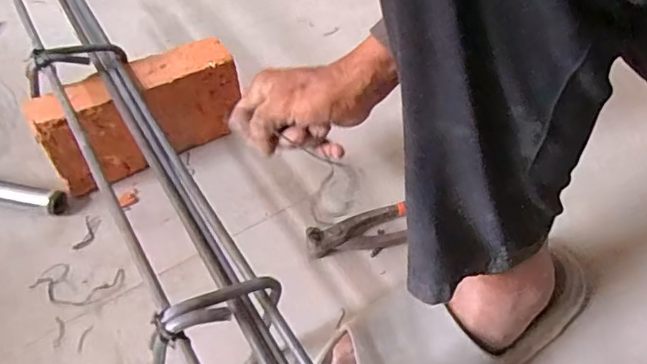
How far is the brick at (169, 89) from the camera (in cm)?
54.3
